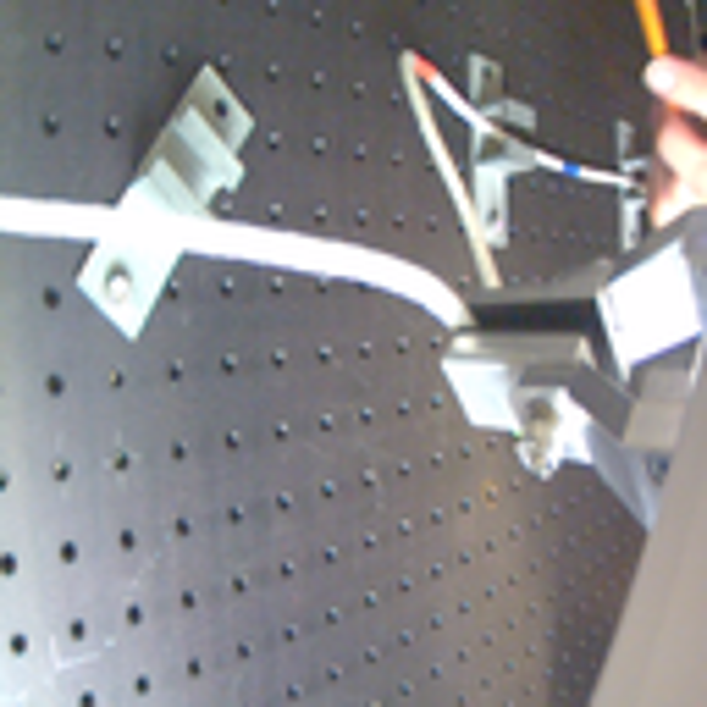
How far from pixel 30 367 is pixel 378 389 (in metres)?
0.17

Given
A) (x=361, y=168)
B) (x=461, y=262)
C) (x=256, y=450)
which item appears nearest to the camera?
(x=256, y=450)

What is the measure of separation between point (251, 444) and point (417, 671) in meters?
0.15

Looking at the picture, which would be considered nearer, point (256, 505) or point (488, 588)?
point (256, 505)

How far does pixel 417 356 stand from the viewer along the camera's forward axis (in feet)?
1.01

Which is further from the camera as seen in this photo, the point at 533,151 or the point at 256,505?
the point at 533,151

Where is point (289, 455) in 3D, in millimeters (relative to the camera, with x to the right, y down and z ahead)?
(-27, 36, 263)

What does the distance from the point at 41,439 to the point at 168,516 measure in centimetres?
5.8

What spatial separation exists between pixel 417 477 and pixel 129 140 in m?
0.20

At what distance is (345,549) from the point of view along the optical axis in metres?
0.28

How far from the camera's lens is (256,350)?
0.827 ft

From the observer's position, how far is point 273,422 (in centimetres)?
25.7

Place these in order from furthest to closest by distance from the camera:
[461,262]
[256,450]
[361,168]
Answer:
[461,262], [361,168], [256,450]

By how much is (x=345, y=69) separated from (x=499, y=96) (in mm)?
121

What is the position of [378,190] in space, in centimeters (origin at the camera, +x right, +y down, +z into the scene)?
(1.5, -6.2, 29.1)

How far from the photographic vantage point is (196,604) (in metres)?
0.24

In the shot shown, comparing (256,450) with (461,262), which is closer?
(256,450)

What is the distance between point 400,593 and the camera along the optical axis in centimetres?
30.6

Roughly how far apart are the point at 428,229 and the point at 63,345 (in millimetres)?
194

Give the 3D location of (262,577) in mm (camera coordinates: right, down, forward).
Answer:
(-39, 77, 255)

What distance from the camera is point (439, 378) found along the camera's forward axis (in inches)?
12.59

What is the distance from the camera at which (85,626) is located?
0.21m

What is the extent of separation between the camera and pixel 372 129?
0.29 m
